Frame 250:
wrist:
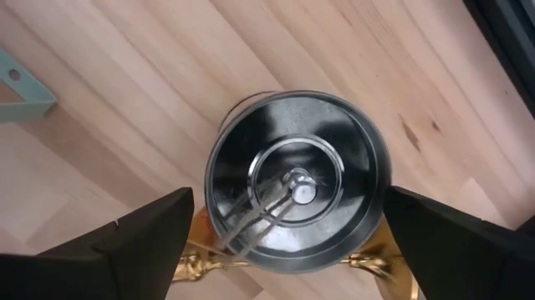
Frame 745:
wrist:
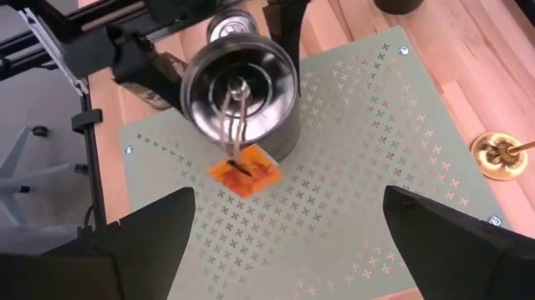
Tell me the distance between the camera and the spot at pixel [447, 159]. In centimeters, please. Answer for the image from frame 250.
20.5

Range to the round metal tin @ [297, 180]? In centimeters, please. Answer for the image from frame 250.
10.4

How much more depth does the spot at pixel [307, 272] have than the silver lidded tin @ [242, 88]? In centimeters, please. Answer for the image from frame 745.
5.6

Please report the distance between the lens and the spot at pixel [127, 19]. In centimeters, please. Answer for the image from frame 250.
16.4

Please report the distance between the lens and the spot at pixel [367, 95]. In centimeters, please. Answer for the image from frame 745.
25.5

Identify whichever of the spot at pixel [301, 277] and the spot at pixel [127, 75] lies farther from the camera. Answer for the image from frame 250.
spot at pixel [301, 277]

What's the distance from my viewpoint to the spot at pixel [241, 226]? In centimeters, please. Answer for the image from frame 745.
24.7

